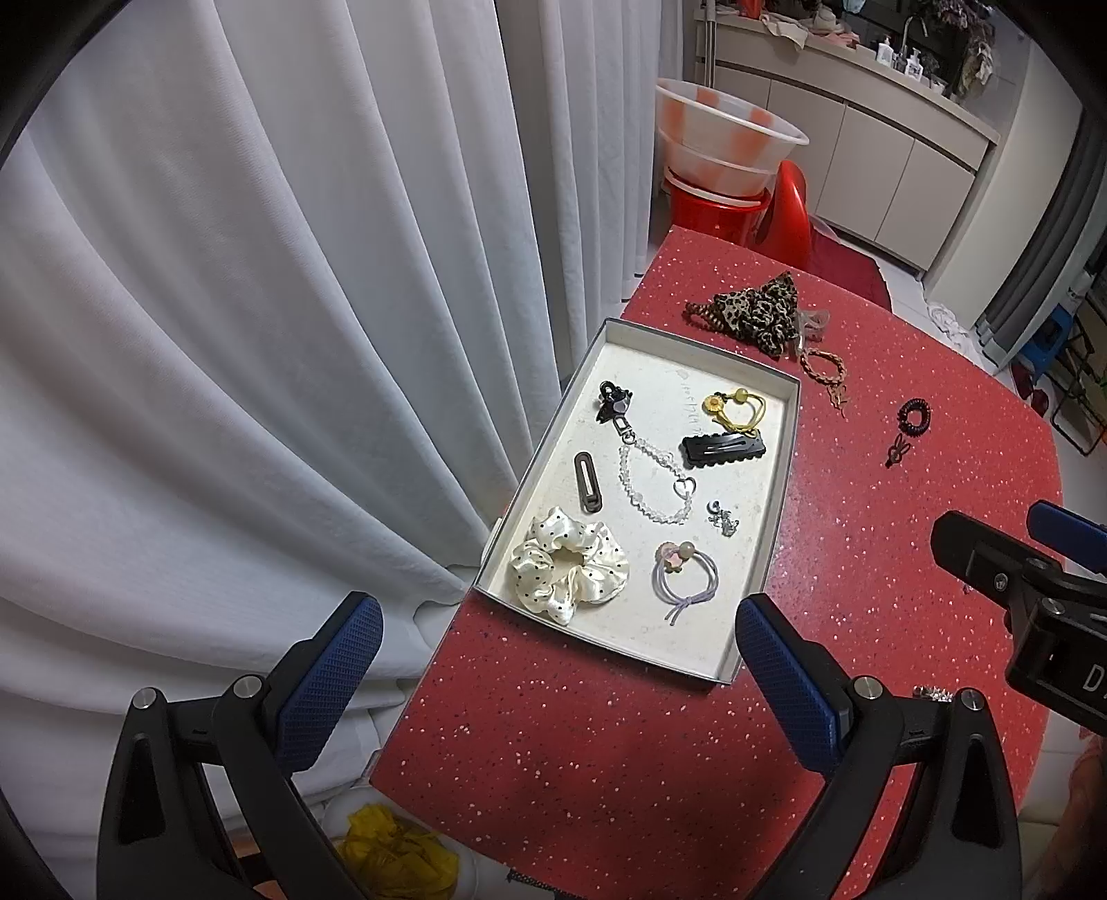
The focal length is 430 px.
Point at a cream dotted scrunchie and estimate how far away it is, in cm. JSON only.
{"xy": [597, 579], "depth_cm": 31.7}
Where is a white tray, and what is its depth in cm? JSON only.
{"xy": [670, 373], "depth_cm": 41.7}
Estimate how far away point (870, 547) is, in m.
0.33
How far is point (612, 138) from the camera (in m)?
0.63
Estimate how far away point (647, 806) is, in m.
0.26
